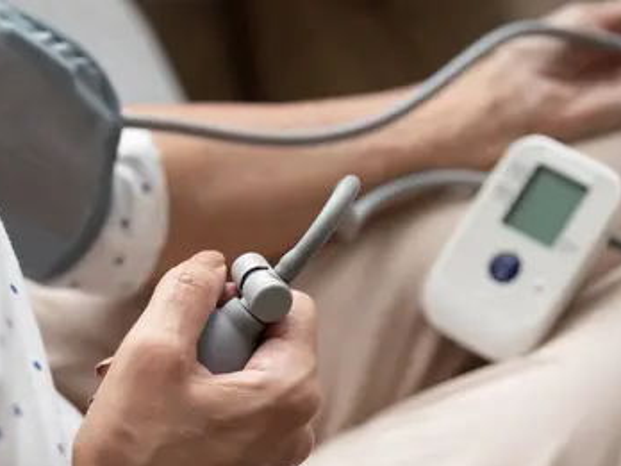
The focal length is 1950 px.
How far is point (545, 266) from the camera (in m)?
0.99
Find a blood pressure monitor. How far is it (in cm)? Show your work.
Location: (523, 249)
Edge pixels: (457, 341), (586, 156)
Span in pixels = sqrt((586 - 457)^2 + (341 - 156)^2) = 226 px
Actual span: about 11.5 cm
Depth = focal length * actual span / span in pixels = 1950 * 11.5 / 226 = 99.2 cm
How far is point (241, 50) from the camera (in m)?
1.36
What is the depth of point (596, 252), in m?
0.98
